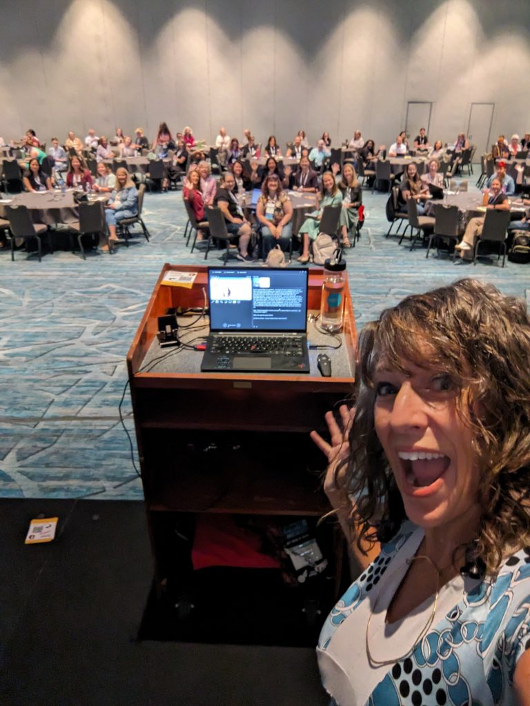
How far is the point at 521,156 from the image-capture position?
50.0 feet

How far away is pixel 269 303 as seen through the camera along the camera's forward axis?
95.3 inches

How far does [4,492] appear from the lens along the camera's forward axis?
3199 mm

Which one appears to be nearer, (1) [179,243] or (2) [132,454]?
(2) [132,454]

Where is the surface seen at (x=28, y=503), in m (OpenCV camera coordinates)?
(-1.46, 0.93, 3.11)

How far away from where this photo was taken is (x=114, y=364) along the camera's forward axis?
4668mm

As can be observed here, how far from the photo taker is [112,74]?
17.8m

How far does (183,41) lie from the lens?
56.9ft

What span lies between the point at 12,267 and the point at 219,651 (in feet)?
22.3

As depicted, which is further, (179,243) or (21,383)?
(179,243)

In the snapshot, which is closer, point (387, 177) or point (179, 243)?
point (179, 243)

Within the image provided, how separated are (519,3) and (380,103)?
5077 mm

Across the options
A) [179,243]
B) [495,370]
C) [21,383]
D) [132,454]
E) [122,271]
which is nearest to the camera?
[495,370]

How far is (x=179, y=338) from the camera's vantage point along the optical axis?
8.04 feet

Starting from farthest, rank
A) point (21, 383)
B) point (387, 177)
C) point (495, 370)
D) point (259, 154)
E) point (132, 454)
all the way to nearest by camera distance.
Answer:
point (259, 154) → point (387, 177) → point (21, 383) → point (132, 454) → point (495, 370)

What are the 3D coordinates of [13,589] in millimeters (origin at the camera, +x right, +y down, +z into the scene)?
(-1286, 1211, 2576)

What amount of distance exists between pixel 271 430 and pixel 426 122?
19.4 metres

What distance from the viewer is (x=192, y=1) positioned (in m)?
16.8

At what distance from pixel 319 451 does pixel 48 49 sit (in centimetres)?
2003

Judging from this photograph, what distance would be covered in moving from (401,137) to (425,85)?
416 centimetres

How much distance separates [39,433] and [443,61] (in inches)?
750

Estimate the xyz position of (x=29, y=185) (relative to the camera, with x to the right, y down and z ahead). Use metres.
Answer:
(-4.48, -3.19, 9.58)

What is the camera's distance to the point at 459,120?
60.2 ft
